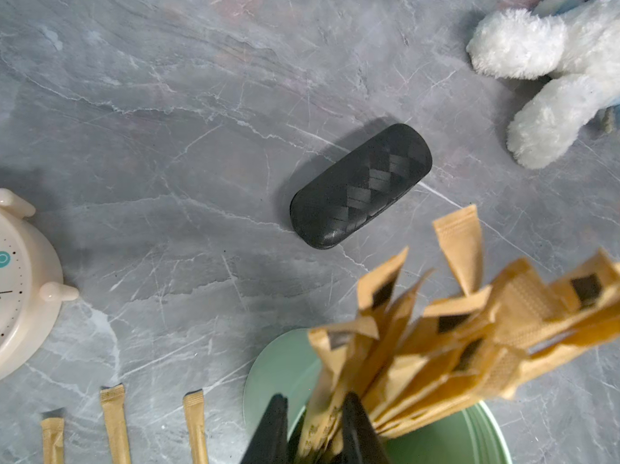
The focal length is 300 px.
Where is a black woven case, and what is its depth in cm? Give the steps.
Location: (367, 180)
Opposite edges: (340, 159), (380, 212)
Size in the image = sqrt((380 - 340)**2 + (212 - 159)**2) = 66 px
Real size ~ 5.7 cm
Depth = focal length * real size / size in the image = 300 * 5.7 / 66 = 25.9 cm
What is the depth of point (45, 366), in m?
0.212
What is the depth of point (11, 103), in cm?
24.2
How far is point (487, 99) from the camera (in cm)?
39.2
